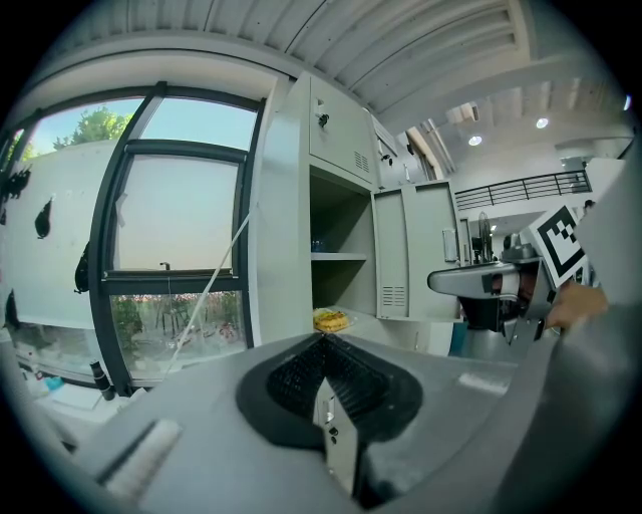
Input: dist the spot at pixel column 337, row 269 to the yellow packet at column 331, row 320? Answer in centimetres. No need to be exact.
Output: They're about 28 centimetres apart.
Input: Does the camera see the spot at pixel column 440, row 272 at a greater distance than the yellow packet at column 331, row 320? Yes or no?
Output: no
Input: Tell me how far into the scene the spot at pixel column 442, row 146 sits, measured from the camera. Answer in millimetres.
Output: Maybe 3650 millimetres.
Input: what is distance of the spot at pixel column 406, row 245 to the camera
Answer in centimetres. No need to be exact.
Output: 41 centimetres from the camera.
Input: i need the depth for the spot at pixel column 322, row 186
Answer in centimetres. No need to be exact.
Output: Depth: 43 centimetres.
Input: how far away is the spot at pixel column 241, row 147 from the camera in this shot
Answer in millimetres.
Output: About 862 millimetres.
